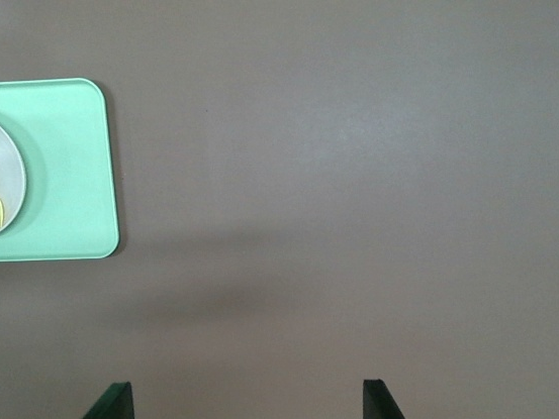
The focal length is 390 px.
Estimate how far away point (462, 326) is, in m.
0.604
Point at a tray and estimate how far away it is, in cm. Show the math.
Position in the image: (55, 120)
Opposite edges: (27, 81), (34, 259)
Span in the image = √((34 - 27)² + (259 - 81)²) = 178 px
Physical span ≈ 26.9 cm
Distance from the camera = focal length × physical span / span in the image = 390 × 26.9 / 178 = 58.9 cm
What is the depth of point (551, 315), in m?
0.595
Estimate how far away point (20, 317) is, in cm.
63.4
